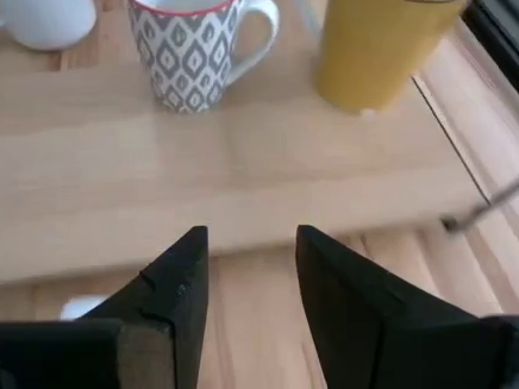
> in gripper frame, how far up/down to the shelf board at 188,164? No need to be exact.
2 inches down
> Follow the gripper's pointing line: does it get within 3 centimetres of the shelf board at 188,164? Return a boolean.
false
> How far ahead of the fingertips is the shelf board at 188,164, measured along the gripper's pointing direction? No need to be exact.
about 8 inches
